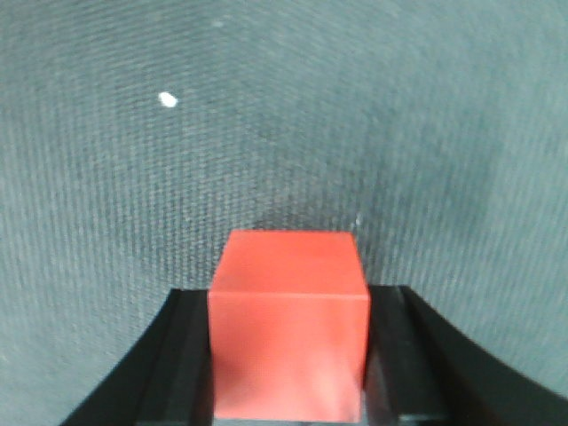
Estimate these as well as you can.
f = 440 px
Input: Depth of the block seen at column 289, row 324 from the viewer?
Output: 0.094 metres.
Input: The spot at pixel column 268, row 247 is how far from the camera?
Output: 0.114 metres.
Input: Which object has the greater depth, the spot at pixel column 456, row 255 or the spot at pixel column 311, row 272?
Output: The spot at pixel column 456, row 255.
